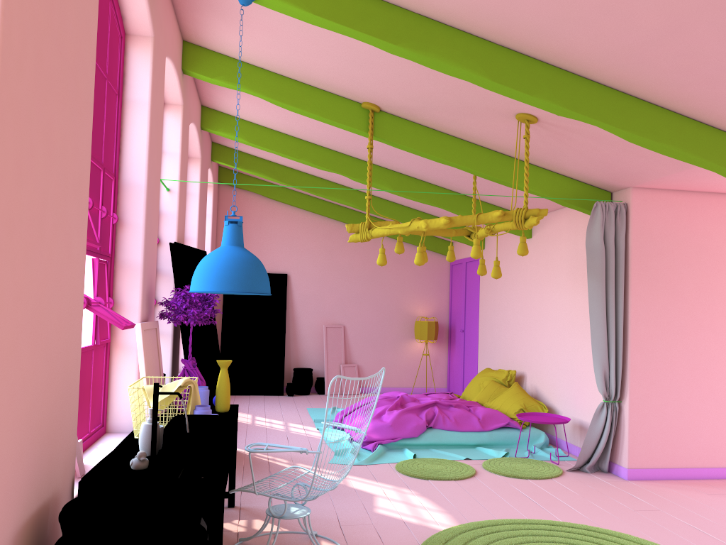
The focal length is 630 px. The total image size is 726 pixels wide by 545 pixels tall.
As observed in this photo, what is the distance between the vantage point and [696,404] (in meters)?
6.40

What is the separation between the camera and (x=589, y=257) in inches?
253

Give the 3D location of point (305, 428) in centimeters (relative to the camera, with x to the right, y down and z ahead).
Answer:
(-76, 197, 831)

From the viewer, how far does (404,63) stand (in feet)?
16.8

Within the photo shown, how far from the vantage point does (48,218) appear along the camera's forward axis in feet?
7.90

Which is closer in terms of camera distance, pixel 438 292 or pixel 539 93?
pixel 539 93

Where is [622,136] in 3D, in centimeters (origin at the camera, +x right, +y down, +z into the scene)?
(191, -105, 461)

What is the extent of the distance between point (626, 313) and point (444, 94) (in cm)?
291

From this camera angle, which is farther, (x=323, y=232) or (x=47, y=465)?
(x=323, y=232)

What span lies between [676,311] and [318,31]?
445cm

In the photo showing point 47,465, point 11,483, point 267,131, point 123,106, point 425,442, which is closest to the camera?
point 11,483

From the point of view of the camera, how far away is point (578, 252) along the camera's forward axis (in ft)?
24.2

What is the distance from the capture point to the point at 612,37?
390 cm

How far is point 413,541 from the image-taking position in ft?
14.5

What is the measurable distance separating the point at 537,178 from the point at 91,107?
4.76m

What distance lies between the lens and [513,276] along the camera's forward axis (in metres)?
9.22

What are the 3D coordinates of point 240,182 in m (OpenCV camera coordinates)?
(-2.25, -1.79, 11.55)

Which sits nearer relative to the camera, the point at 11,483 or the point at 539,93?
the point at 11,483

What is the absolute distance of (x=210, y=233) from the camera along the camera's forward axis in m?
10.5

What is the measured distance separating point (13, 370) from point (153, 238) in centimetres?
278

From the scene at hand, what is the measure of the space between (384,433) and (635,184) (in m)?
3.82

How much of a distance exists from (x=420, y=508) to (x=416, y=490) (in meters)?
0.52

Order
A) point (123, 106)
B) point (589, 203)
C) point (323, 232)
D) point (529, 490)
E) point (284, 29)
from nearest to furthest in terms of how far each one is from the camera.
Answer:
point (123, 106), point (284, 29), point (529, 490), point (589, 203), point (323, 232)
